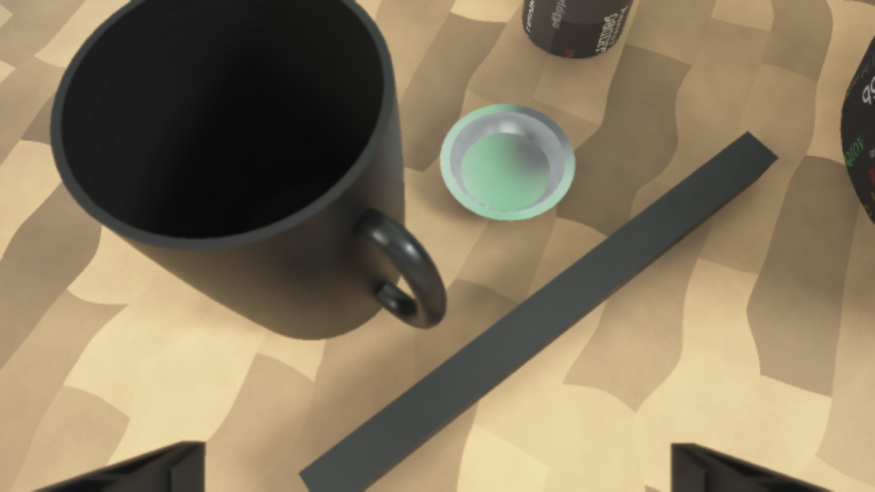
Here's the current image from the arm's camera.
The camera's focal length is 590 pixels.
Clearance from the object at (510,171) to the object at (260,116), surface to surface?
25 millimeters
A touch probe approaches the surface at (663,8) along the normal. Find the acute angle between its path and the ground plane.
90 deg
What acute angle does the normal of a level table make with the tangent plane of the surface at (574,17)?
0 deg
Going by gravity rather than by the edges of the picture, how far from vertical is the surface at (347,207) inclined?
1 deg
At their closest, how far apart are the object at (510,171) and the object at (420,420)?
27 millimeters
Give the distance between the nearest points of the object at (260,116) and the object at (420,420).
17 millimeters
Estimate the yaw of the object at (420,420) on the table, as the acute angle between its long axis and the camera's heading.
57 deg
